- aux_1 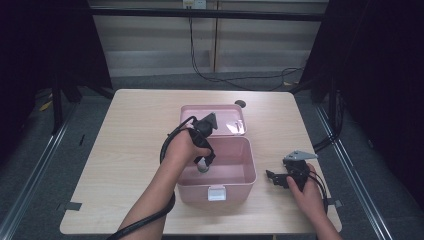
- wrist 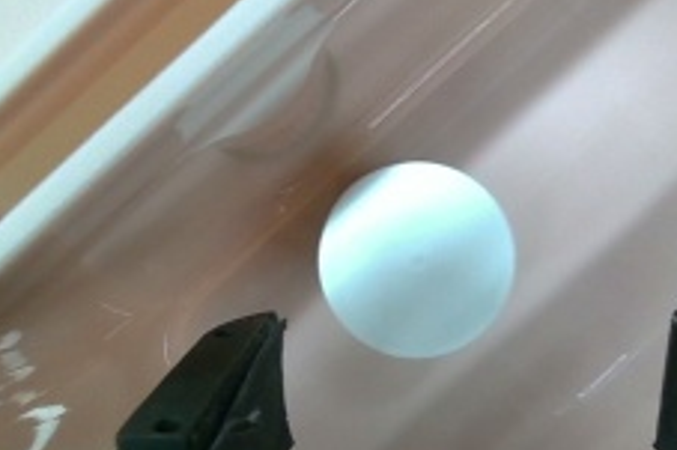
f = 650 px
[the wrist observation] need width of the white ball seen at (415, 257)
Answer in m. Roughly 0.040 metres.
